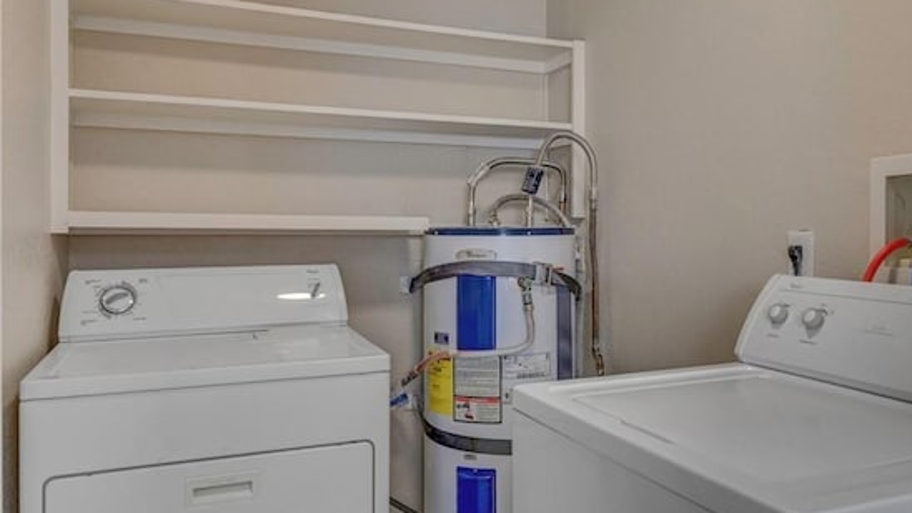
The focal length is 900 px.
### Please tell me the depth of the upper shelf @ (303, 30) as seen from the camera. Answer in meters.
2.16 m

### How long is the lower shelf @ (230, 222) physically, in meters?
0.78 m

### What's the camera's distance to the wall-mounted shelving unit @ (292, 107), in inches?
79 in

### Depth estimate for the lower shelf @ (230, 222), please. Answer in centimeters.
193 cm

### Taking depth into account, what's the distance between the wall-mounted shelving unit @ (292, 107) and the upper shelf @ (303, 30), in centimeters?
25 cm

